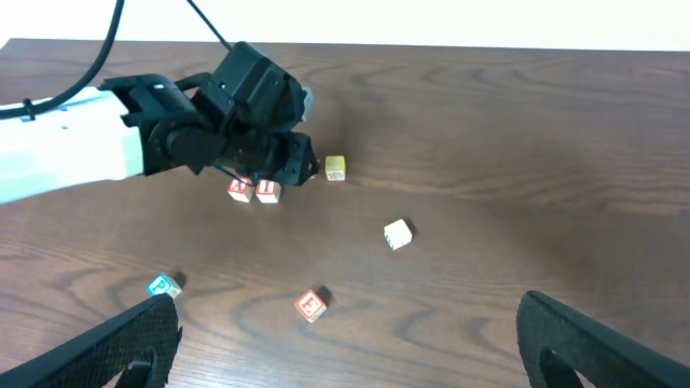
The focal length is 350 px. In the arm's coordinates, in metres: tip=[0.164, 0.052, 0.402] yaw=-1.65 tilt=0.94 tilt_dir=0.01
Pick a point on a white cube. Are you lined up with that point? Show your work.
White cube: pixel (396, 232)
Where the gripper would land if lowered vertically: (379, 372)
Error right in the image ~ 0.034 m
Error up in the image ~ 0.183 m
Image right, in the arm's axes = (cos(yaw), sin(yaw)) = (cos(-1.65), sin(-1.65)) = (-0.079, -0.997)
Image up, in the arm's axes = (-sin(yaw), cos(yaw)) = (0.997, -0.079)
Move = error right * image right + error up * image up = 0.034 * (-0.079, -0.997) + 0.183 * (0.997, -0.079) = (0.180, -0.048) m
New position = tip + move = (0.164, 0.052) + (0.180, -0.048) = (0.344, 0.004) m
Distance to move = sqrt(0.180**2 + (-0.048)**2) = 0.186 m
Lined up (within 0.02 m)? 0.186 >= 0.02, so no
